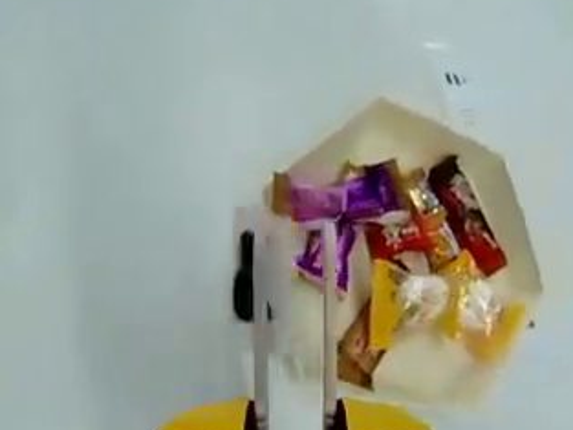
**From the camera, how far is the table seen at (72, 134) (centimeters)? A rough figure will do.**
24cm

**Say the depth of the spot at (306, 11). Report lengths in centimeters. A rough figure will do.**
31cm

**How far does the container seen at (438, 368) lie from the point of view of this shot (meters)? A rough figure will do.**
0.23m

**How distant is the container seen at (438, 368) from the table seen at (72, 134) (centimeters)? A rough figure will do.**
30cm

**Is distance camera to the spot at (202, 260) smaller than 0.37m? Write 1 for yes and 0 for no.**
1

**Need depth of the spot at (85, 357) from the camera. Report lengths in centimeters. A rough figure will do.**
20cm

